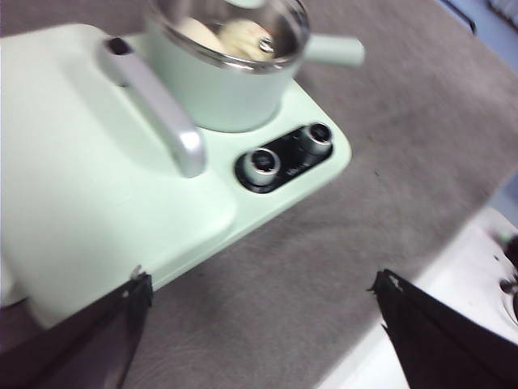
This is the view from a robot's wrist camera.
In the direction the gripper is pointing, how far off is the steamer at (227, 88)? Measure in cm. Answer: 23.7 cm.
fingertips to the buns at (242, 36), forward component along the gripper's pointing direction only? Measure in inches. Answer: 10.4 in.
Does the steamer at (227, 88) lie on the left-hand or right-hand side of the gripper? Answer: Left.
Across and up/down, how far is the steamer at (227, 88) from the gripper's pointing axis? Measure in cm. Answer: 3.5 cm left and 4.5 cm up.
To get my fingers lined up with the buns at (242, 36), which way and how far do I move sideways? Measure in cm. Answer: 2.2 cm left.
